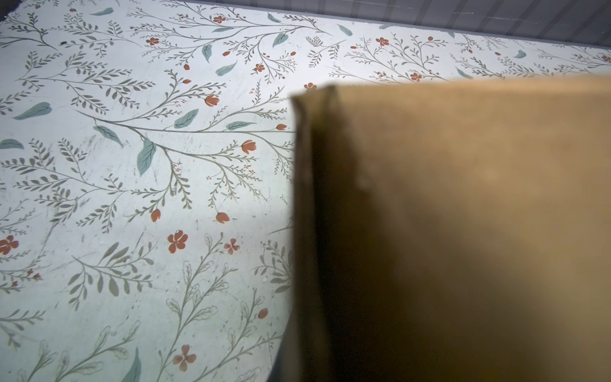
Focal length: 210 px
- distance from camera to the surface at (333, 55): 29 cm
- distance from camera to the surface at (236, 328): 16 cm
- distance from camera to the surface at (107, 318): 15 cm
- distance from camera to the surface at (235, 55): 28 cm
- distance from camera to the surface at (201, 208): 19 cm
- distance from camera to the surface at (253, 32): 30 cm
